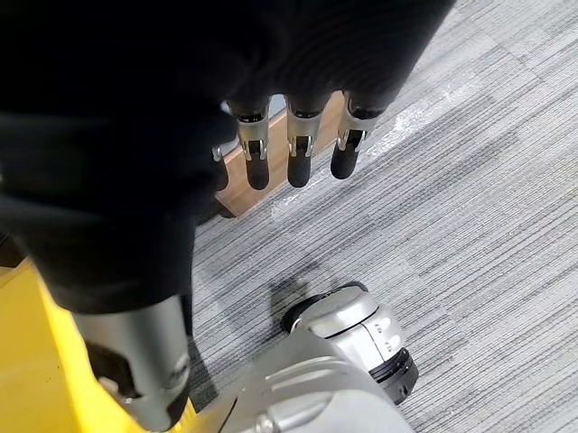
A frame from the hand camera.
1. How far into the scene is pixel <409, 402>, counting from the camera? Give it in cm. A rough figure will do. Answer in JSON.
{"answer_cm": 48}
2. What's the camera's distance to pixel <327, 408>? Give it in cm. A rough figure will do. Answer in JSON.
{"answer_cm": 20}
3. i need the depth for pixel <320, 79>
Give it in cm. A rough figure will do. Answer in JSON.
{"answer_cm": 9}
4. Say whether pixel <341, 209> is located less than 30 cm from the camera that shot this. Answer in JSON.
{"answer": false}
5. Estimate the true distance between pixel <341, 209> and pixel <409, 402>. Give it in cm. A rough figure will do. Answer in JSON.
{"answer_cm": 38}
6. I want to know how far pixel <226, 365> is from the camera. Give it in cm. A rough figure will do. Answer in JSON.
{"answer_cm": 54}
